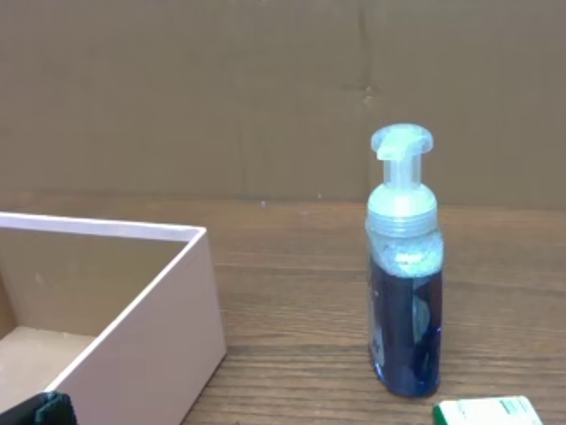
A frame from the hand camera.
[request] The spot at pixel (166,166) is less than 40 cm from camera, true? (Y/N)
[reply] N.
[request] Give me the range from the camera to the spot at pixel (358,174).
[reply] 62.9 cm.
[request] depth of the spot at pixel (92,62)
[reply] 66.6 cm.
